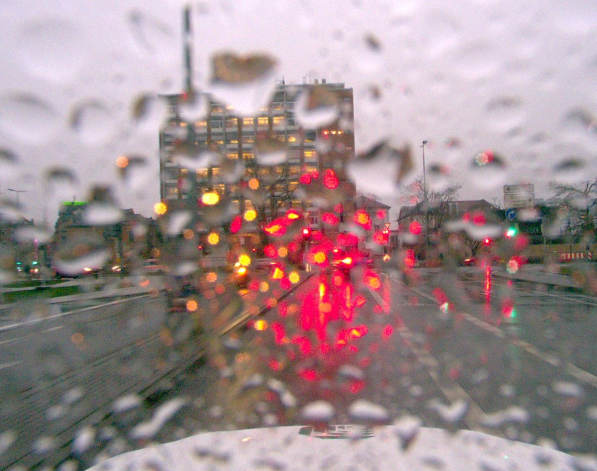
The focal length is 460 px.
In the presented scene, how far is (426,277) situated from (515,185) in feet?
33.3

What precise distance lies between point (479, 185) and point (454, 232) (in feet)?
10.1

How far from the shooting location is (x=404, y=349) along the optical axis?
33.0m

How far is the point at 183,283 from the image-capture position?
8228 mm

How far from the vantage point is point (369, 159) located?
1465 inches

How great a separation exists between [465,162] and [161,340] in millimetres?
23386

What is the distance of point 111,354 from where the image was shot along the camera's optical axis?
6572 millimetres

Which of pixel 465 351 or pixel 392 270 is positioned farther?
pixel 392 270

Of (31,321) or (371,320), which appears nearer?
(31,321)

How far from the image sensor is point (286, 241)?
116 ft

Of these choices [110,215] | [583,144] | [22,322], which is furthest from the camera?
[110,215]

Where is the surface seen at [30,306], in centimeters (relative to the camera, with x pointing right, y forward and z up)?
(-928, 1668, -248)

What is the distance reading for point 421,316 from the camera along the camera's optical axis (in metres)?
33.2

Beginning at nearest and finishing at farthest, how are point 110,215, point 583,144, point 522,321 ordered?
point 522,321, point 583,144, point 110,215

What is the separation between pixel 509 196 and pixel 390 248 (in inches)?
408

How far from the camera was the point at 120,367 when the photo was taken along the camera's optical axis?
5824mm

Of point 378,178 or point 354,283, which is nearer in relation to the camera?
point 354,283

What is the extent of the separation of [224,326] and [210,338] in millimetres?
980

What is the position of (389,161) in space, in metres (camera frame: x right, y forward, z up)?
(7.58, 37.02, 5.92)

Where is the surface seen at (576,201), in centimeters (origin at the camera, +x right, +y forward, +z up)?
(1553, 2452, 187)

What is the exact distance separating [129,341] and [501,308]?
914 inches

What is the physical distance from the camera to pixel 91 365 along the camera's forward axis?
6.06 meters

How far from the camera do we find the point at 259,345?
7489 millimetres
